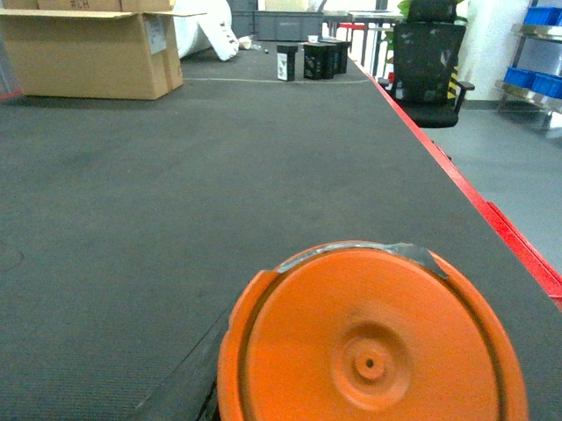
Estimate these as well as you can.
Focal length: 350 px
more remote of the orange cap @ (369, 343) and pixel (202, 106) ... pixel (202, 106)
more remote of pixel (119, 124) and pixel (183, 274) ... pixel (119, 124)
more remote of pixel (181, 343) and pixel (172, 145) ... pixel (172, 145)
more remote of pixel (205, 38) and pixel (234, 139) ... pixel (205, 38)
